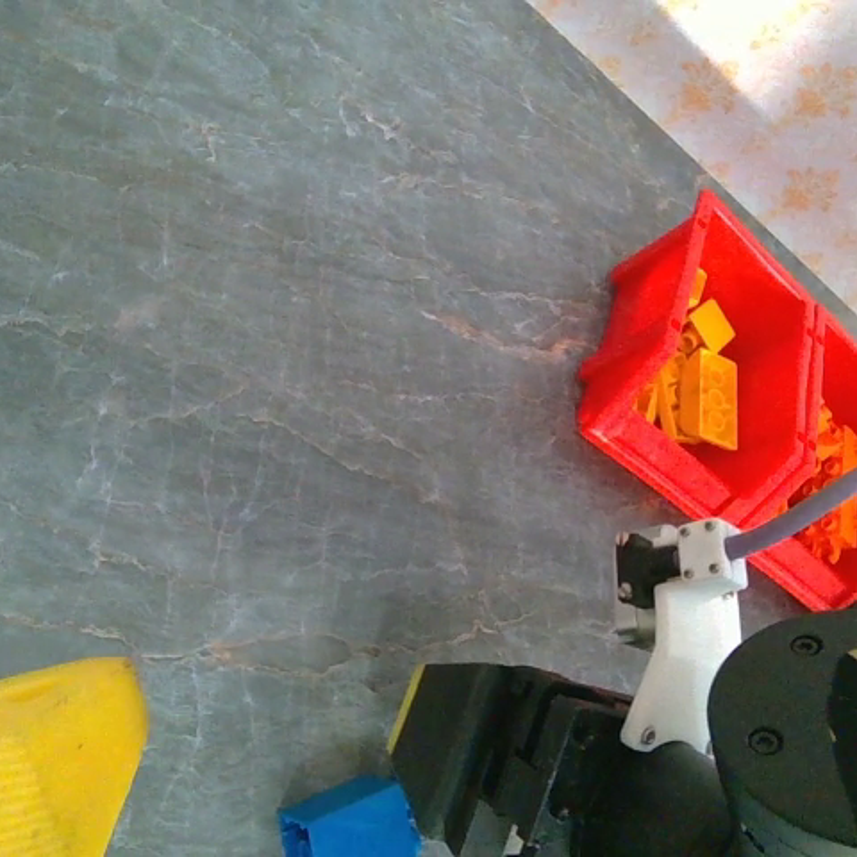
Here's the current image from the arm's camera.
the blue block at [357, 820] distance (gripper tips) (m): 0.20
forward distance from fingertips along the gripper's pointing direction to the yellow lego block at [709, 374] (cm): 36
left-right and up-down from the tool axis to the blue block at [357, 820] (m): 0.04 to the left; 0.17 down
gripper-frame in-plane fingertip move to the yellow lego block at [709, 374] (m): 0.15 to the right; 0.09 down
